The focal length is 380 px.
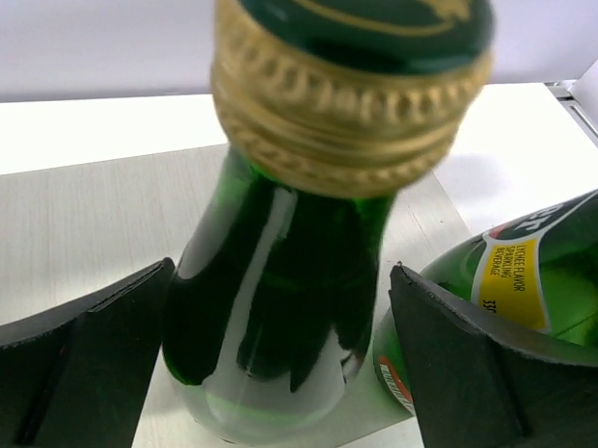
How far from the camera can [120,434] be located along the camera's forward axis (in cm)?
10.4

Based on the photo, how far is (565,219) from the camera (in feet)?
0.336

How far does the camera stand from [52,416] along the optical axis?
75 millimetres

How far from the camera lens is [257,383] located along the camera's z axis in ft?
0.369

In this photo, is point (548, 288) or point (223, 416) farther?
point (223, 416)

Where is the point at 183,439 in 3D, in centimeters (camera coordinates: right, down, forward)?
(-5.2, 9.7, 16.8)

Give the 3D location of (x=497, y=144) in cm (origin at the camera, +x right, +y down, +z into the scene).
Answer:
(21.5, -8.6, 40.8)

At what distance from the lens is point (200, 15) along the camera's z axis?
1.045 feet

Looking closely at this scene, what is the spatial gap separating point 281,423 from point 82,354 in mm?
70

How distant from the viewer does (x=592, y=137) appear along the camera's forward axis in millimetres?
468

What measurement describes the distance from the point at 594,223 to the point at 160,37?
342 millimetres

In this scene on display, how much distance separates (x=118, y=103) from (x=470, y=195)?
1.124 feet

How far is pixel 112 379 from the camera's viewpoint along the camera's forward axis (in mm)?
99

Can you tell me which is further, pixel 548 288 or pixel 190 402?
pixel 190 402

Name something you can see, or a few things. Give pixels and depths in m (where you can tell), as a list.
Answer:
- shelf [86, 215]: 0.215 m
- green bottle [288, 234]

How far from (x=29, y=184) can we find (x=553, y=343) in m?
0.259

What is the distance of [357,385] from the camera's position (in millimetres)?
192

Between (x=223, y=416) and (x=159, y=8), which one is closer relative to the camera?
(x=223, y=416)
